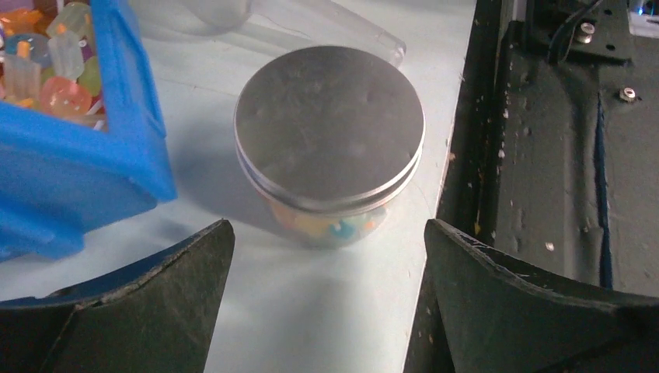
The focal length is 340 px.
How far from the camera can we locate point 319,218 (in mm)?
134

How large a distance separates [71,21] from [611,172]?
1.073 feet

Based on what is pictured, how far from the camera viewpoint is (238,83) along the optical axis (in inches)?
9.37

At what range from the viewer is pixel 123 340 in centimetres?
7.2

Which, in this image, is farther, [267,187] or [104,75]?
[104,75]

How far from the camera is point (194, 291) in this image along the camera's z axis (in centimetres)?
10.8

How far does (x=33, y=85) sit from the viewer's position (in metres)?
0.18

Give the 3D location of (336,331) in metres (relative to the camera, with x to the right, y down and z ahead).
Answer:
(0.002, 0.071, 0.164)

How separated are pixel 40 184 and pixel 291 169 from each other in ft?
0.35

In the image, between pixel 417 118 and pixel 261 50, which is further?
pixel 261 50

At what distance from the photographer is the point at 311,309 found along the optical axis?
16.9 centimetres

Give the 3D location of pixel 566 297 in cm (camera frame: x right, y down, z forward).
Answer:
(4.6, 2.1, 6.5)

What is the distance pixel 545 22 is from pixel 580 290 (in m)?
0.26

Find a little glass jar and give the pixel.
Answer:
(334, 225)

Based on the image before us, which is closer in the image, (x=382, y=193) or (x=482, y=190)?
(x=382, y=193)

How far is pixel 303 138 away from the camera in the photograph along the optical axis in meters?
0.14

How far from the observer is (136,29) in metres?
0.21

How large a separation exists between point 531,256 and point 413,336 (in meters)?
0.08
